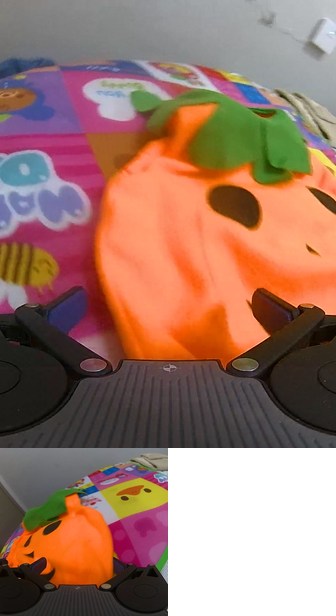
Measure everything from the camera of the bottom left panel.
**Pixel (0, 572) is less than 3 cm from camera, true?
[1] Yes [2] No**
2

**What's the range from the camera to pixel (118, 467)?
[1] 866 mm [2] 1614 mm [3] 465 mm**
3

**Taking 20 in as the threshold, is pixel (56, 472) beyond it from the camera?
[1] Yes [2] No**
1

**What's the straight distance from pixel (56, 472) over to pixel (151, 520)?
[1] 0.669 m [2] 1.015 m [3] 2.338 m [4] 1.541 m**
2

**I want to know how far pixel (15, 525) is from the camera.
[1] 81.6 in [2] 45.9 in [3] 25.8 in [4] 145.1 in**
2

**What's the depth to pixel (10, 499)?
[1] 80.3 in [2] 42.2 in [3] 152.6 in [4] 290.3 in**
2

